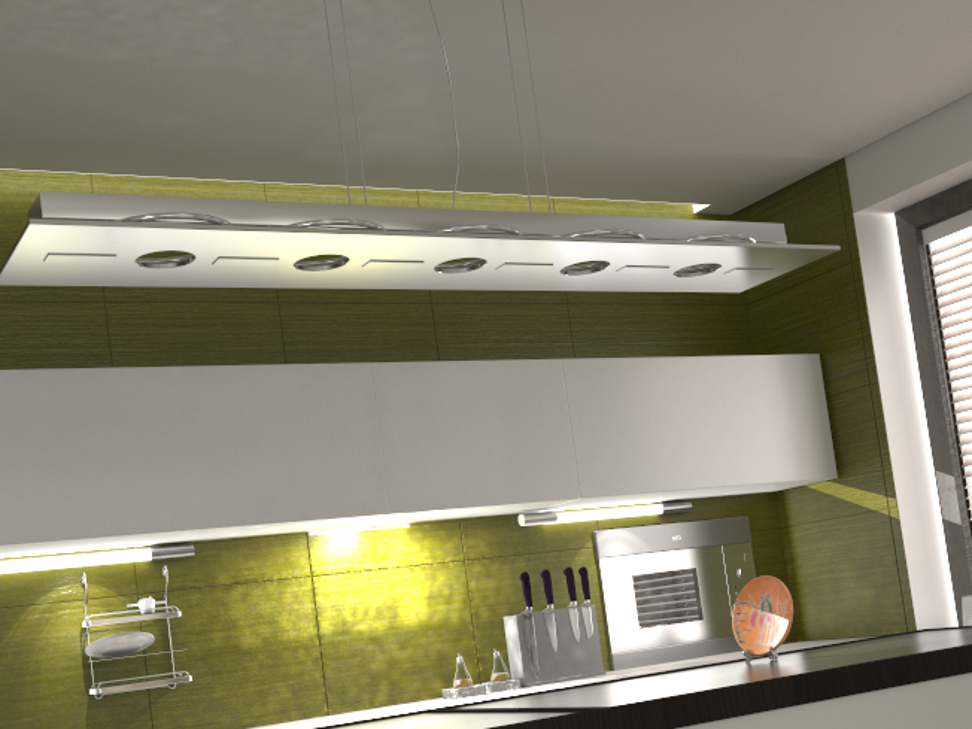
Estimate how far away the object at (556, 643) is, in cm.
415.0
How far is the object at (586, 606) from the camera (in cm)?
417.6
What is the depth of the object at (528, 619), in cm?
406.9
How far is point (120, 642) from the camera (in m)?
3.512
